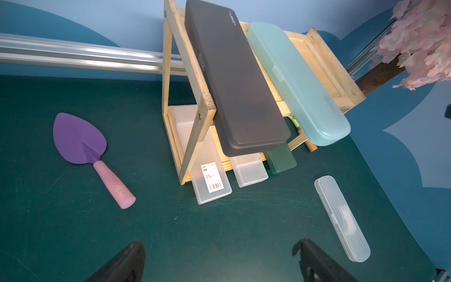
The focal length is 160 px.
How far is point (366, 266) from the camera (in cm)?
41.2
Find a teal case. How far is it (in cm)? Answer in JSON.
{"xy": [318, 115], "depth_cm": 19.7}
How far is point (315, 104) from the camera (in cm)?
20.3
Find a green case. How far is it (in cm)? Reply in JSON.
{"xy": [279, 157], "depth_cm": 39.3}
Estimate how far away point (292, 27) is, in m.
0.431
